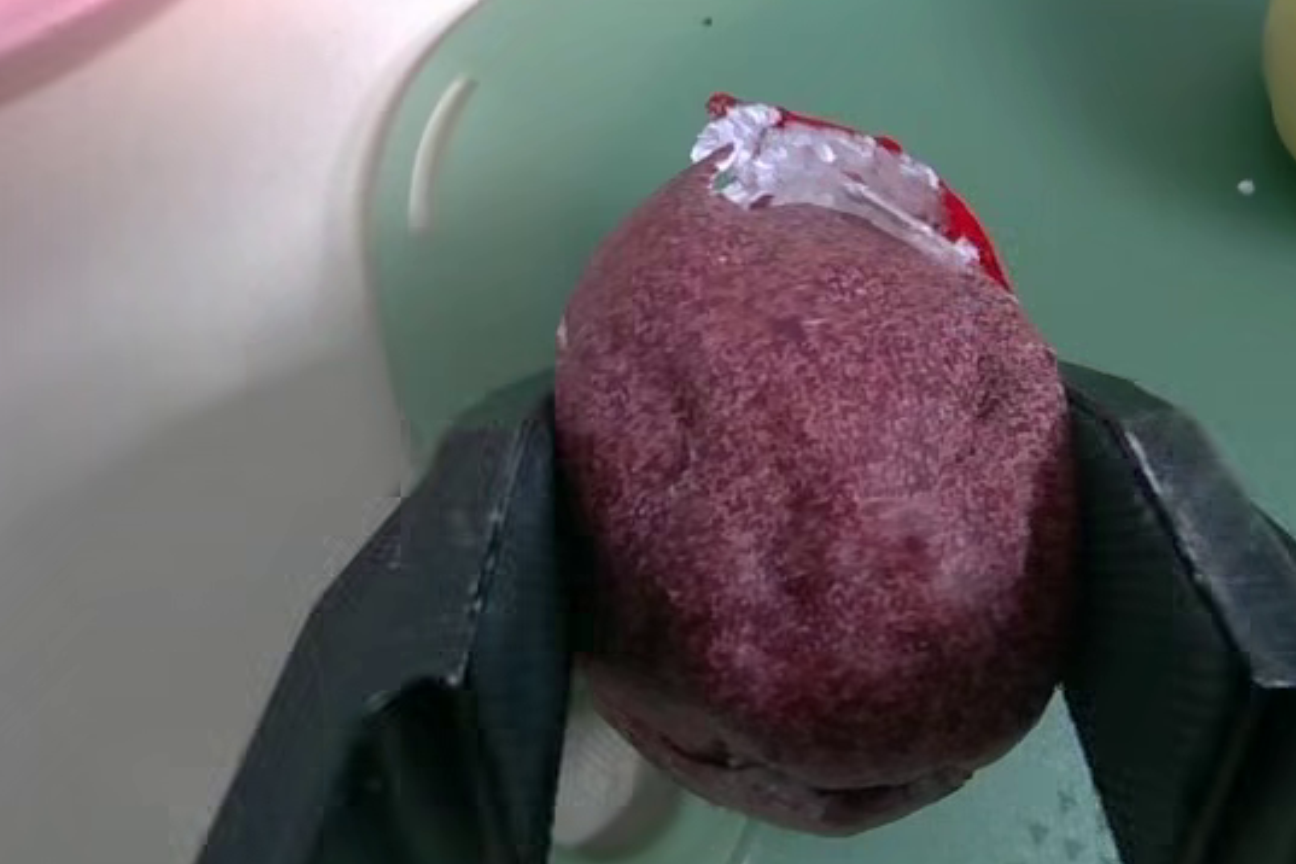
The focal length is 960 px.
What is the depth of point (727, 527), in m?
0.070
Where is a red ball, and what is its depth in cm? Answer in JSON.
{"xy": [819, 508], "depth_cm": 6.9}
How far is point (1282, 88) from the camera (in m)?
0.136
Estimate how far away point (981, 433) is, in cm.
7.5
